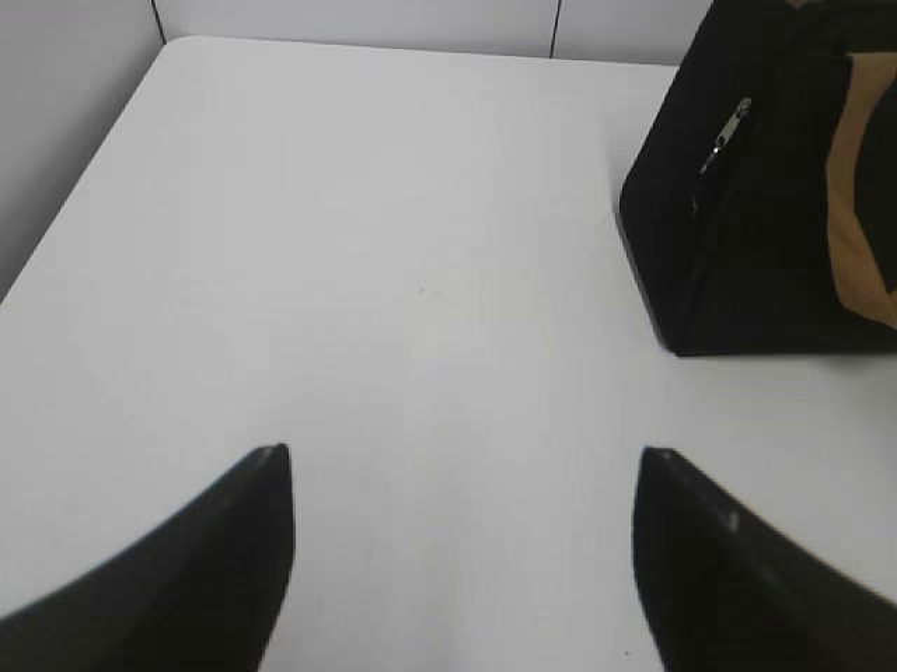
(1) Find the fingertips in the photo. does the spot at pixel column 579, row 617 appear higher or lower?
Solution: Lower.
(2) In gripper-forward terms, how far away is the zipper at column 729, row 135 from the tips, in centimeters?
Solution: ~27.7cm.
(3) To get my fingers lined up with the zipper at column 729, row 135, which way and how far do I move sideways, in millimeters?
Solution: Right 145mm.
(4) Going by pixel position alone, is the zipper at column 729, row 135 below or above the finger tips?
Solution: Above.
